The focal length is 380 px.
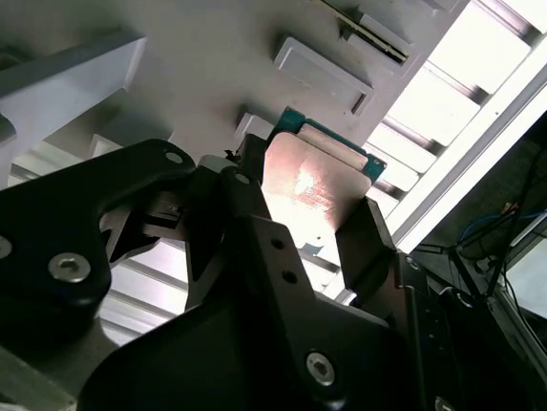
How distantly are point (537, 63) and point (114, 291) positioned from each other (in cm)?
34.8

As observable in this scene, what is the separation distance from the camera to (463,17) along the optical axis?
20.4 centimetres

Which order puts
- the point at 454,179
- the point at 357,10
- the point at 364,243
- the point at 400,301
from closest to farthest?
1. the point at 400,301
2. the point at 364,243
3. the point at 357,10
4. the point at 454,179

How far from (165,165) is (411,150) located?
0.626ft

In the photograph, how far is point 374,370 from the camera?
0.074 metres

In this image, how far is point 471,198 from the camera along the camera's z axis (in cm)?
121.7

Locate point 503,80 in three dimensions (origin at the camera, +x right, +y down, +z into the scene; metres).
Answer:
(0.138, -0.075, 0.222)

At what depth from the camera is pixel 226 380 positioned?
0.202 feet

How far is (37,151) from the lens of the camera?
0.258m

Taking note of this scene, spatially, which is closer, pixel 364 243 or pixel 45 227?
pixel 45 227

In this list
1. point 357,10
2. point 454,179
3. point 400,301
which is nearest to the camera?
point 400,301

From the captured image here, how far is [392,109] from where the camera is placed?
23.3 centimetres

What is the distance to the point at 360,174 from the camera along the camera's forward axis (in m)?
0.141

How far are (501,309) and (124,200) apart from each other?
117.5 cm

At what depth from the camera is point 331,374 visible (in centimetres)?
6.3

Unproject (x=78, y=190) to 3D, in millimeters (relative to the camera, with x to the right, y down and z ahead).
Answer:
(-41, -3, 80)

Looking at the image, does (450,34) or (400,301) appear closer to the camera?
(400,301)

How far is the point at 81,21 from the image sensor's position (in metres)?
0.209

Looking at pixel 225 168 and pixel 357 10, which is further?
pixel 357 10

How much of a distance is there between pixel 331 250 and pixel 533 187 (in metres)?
1.156

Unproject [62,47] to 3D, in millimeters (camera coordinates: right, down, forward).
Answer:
(-120, -90, 216)

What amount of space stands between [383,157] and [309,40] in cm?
9.0

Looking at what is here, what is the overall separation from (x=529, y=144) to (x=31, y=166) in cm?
126.8
